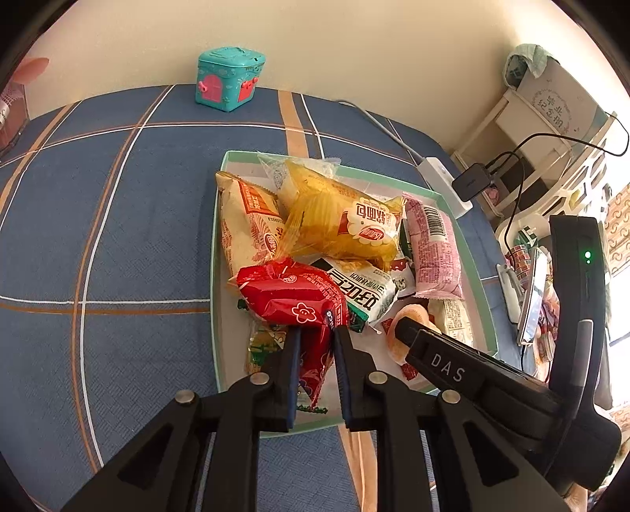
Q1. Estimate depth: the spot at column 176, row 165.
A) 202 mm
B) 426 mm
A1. A

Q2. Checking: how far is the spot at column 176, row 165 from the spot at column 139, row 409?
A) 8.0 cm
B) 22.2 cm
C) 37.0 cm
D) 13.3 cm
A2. B

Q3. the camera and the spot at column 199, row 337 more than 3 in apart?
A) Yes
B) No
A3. A

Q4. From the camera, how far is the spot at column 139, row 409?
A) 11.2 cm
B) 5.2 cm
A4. A

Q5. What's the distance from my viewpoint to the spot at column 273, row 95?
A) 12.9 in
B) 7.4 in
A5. A

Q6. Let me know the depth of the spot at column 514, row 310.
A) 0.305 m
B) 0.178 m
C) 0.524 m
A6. A

